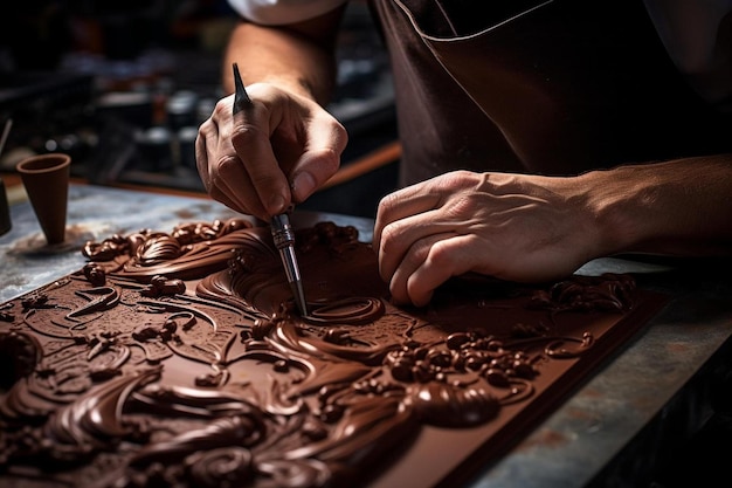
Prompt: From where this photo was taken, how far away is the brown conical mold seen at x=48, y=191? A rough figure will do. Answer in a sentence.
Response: The distance between the lens and the brown conical mold seen at x=48, y=191 is 101cm.

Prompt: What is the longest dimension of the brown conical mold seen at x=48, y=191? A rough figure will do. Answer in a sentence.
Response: Physically, the brown conical mold seen at x=48, y=191 is about 7cm in length.

